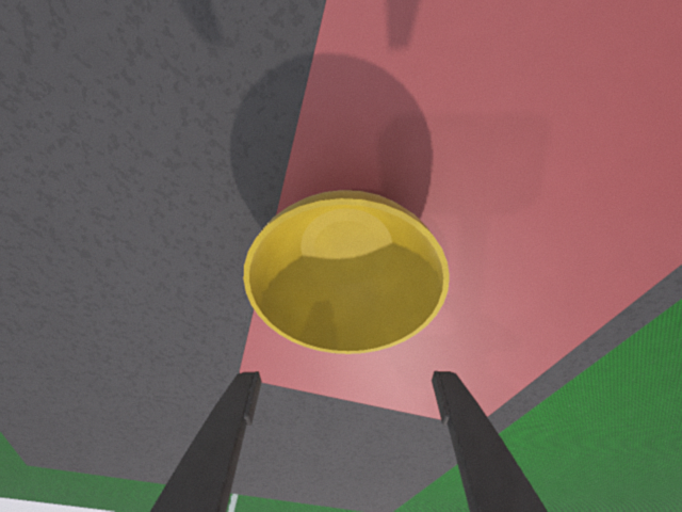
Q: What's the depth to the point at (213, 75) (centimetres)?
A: 15.2
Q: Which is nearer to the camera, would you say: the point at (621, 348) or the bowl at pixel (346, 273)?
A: bowl at pixel (346, 273)
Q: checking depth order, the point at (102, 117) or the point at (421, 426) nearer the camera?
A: point at (102, 117)
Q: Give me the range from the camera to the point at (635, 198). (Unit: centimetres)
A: 18.4
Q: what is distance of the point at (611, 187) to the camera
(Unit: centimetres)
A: 18.0
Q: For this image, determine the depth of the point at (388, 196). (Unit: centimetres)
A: 18.8
